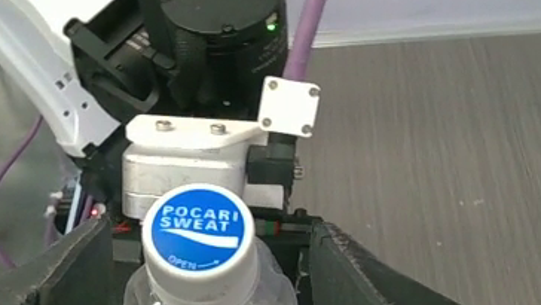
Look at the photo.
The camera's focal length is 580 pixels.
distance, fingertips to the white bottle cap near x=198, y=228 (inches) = 0.2
